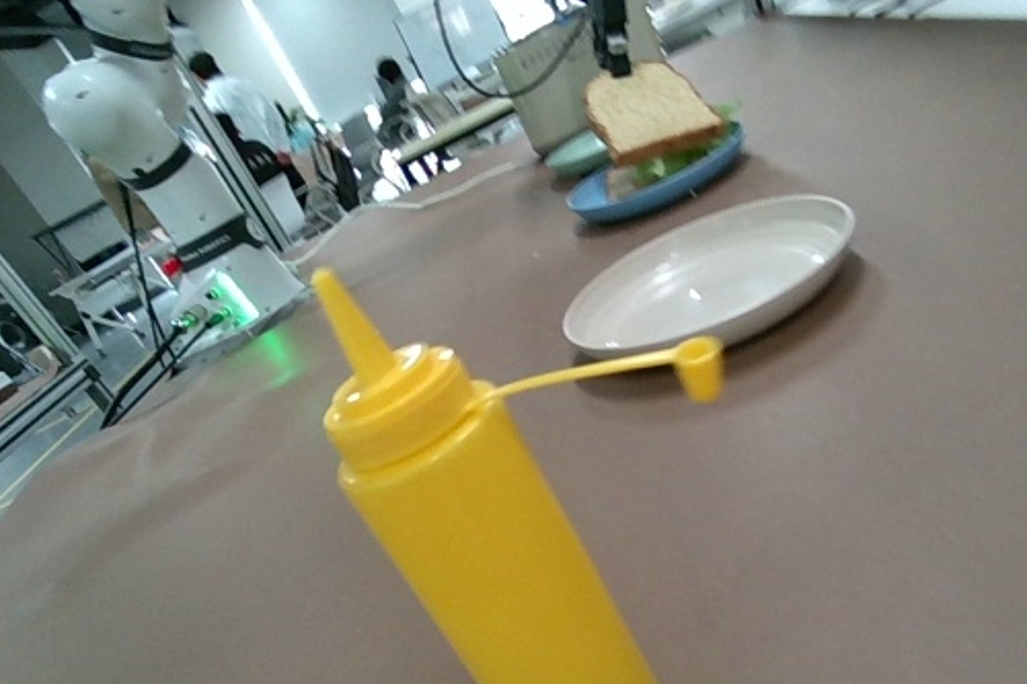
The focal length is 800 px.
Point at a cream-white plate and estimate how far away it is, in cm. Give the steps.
Pixel: (742, 268)
Opposite edges: (571, 342), (854, 224)
Size in pixels = √((854 − 571)² + (342 − 224)²) = 307 px
Actual size ≈ 19.2 cm
Depth = focal length × actual size / size in pixels = 800 × 19.2 / 307 = 50.0 cm
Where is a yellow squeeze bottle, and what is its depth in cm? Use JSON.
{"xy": [440, 477], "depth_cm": 19.0}
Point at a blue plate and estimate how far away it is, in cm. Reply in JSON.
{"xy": [590, 202], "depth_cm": 84.8}
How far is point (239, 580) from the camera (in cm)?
50.5
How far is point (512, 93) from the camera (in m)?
1.254
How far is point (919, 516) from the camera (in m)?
0.293
